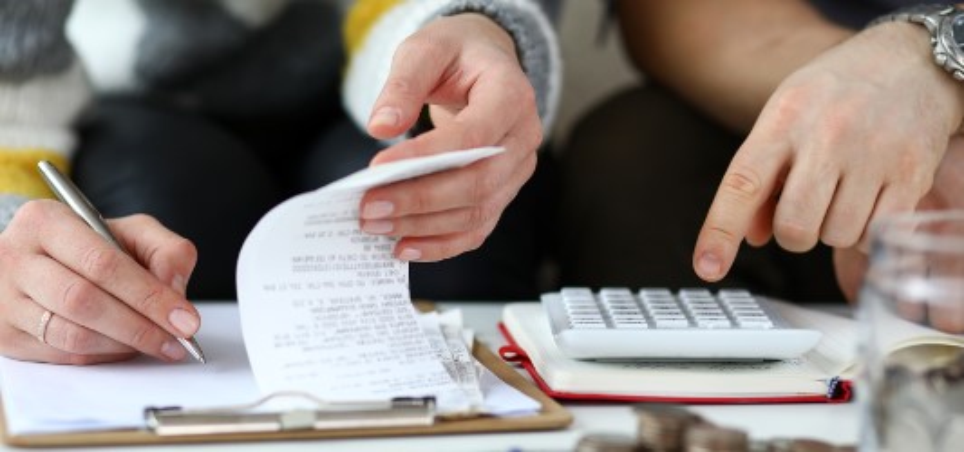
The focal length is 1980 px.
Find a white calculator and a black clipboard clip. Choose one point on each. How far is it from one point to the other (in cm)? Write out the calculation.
White calculator: at (671, 324), depth ≈ 97.5 cm
Black clipboard clip: at (290, 418), depth ≈ 86.5 cm
Offset across the image ≈ 18.1 cm
Depth offset = 97.5 − 86.5 = 11.0 cm
Straight-line distance = √(offset across the image² + depth offset²) = √(18.1² + 11.0²) = 21.2 cm
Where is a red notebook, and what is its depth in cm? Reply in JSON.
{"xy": [688, 375], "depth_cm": 94.9}
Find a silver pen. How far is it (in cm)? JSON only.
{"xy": [94, 223], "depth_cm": 98.2}
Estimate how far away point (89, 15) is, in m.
1.388
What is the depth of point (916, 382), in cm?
81.7
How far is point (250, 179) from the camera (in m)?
1.281
